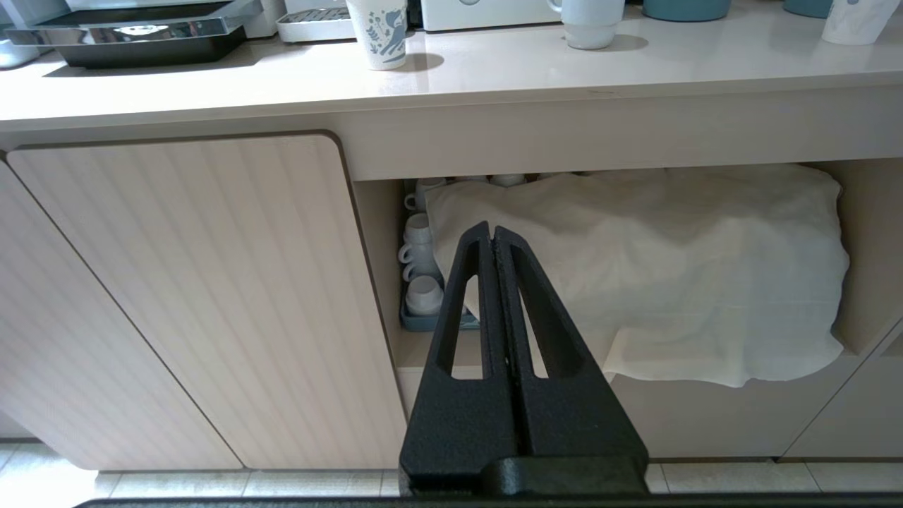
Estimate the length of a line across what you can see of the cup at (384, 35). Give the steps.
True span ≈ 5.8 cm
Edge pixels: (355, 35), (405, 35)
Span in pixels = 405 - 355 = 50 px
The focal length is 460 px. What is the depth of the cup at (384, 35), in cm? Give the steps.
Distance from the camera = focal length × true span / span in pixels = 460 × 5.8 / 50 = 53.4 cm
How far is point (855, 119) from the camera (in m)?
0.51
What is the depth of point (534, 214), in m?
0.82
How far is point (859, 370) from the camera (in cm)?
79.9
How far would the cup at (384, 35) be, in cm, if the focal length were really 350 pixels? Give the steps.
Distance from the camera = focal length × true span / span in pixels = 350 × 5.8 / 50 = 40.6 cm
